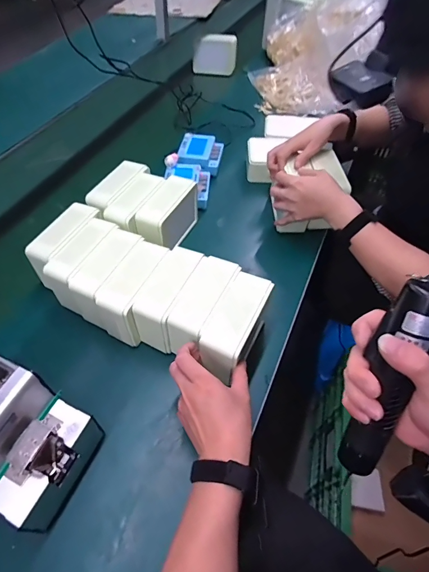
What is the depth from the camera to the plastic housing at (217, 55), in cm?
117.1
